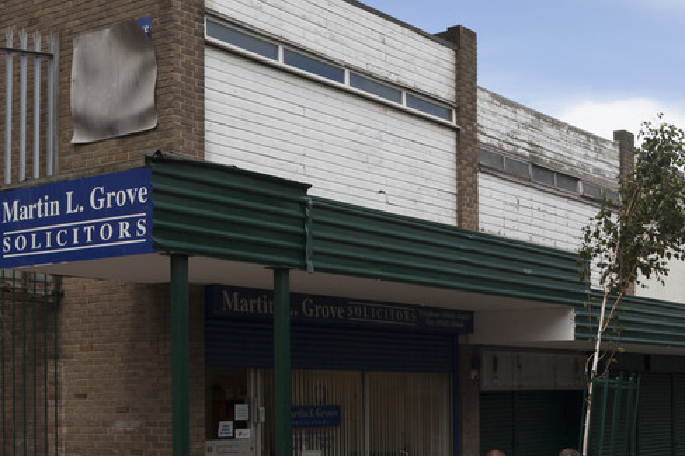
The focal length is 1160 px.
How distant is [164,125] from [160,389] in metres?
3.00

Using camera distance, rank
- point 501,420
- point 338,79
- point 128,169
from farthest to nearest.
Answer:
point 501,420
point 338,79
point 128,169

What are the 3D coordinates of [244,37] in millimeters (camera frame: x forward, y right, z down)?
(14275, -1188, -2329)

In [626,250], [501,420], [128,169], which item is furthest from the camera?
[501,420]

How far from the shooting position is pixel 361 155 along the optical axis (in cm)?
1594

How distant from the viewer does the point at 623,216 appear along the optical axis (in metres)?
13.0

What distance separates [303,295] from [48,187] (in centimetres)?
456

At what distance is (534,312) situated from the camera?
17802 millimetres

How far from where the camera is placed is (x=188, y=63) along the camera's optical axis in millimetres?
13299

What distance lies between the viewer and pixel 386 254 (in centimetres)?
1362

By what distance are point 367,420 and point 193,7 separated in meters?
6.56

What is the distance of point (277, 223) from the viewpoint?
11983mm

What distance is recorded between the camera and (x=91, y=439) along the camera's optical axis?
14028 millimetres

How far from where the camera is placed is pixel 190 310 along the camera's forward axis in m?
13.6

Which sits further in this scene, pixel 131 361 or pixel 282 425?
pixel 131 361

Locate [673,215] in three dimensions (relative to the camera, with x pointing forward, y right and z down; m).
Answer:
(12.60, 3.61, -0.14)

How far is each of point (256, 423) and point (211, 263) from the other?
336 cm

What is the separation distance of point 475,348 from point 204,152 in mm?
7072

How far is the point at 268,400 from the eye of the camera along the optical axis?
14774mm

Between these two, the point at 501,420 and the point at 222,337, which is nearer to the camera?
the point at 222,337

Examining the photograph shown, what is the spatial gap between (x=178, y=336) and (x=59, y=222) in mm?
1656

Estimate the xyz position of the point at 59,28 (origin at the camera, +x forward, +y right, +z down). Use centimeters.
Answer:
(1465, -352, -248)

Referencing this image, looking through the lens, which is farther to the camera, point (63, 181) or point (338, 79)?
point (338, 79)
